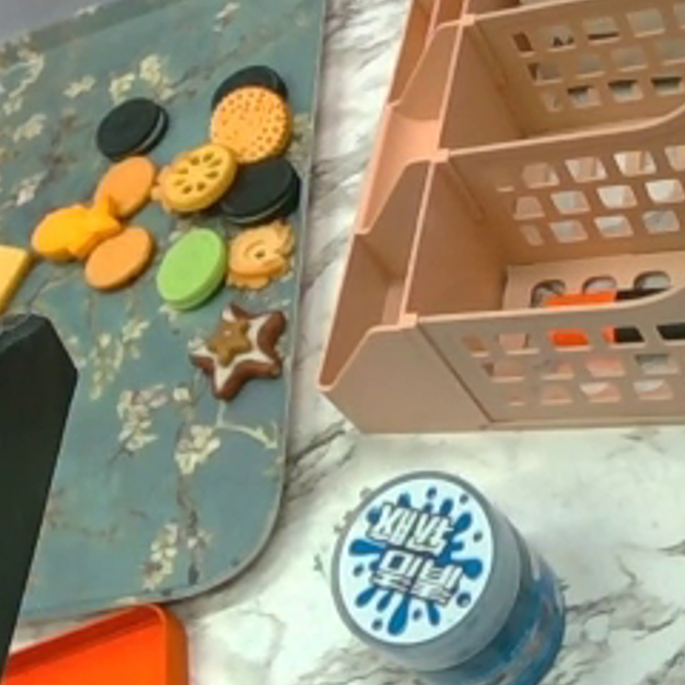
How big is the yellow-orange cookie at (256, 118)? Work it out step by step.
Actual size ≈ 4.3 cm
Edges: (234, 152), (276, 91)
Size in the image = √((276 - 234)² + (152 - 91)²) = 74 px
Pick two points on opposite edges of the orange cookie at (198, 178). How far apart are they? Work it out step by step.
Actual size ≈ 4.9 cm
Edges: (159, 198), (236, 160)
Size in the image = √((236 - 159)² + (198 - 160)²) = 86 px
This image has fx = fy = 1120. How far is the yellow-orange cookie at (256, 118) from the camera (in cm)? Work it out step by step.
Distance = focal length × actual size / size in the image = 1120 × 4.3 / 74 = 65.1 cm
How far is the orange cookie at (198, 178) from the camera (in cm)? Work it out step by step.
Distance = focal length × actual size / size in the image = 1120 × 4.9 / 86 = 63.8 cm
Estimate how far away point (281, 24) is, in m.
0.717
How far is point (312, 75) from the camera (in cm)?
67.2
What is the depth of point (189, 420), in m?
0.547
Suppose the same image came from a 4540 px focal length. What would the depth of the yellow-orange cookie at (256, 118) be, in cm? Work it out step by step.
Distance = focal length × actual size / size in the image = 4540 × 4.3 / 74 = 263.8 cm
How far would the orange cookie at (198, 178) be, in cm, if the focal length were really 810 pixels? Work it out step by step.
Distance = focal length × actual size / size in the image = 810 × 4.9 / 86 = 46.2 cm
